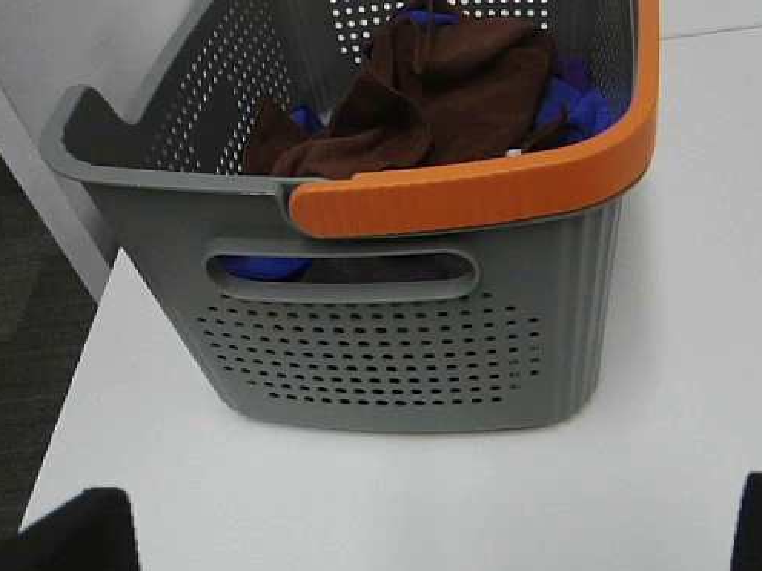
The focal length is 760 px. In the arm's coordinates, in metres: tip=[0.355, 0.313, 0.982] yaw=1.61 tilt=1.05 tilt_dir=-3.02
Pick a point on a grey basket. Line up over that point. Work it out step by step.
Grey basket: pixel (406, 352)
Going straight down, the gripper lands: below the image
Offset right in the image: about -0.032 m
Offset up in the image: about 0.175 m
Image right, in the arm's axes = (cos(yaw), sin(yaw)) = (cos(1.61), sin(1.61)) = (-0.039, 0.999)
Image up, in the arm's axes = (-sin(yaw), cos(yaw)) = (-0.999, -0.039)
Move = offset right * image right + offset up * image up = -0.032 * (-0.039, 0.999) + 0.175 * (-0.999, -0.039) = (-0.174, -0.039) m
New position = tip + move = (0.355, 0.313) + (-0.174, -0.039) = (0.181, 0.274) m
Length of the move = sqrt((-0.174)^2 + (-0.039)^2) = 0.178 m
Lined up before the move (within 0.02 m)? 0.178 >= 0.02, so no
